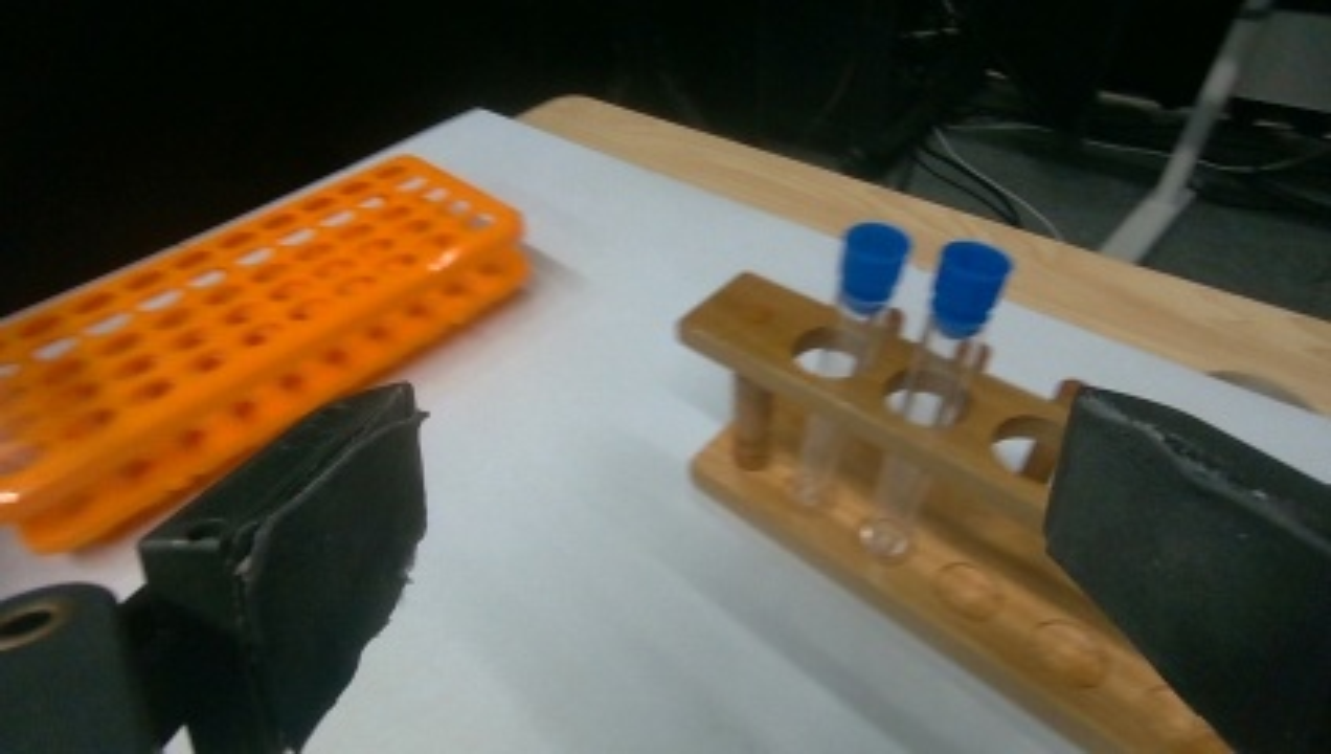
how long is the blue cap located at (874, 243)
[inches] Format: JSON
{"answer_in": 1}
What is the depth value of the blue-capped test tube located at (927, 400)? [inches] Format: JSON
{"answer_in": 7}
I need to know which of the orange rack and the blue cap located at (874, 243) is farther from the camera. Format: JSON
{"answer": "orange rack"}
